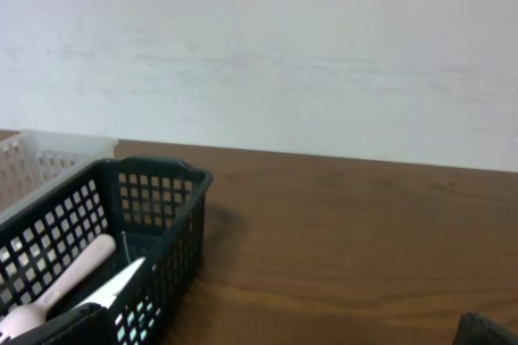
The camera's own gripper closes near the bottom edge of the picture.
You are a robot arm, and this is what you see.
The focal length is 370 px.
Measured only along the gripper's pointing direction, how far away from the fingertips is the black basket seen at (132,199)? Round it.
Around 0.28 m forward.
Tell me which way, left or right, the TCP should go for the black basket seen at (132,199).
Going by the photo, left.
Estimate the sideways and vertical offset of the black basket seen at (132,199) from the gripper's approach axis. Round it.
Move the gripper 0.16 m left and 0.09 m down.
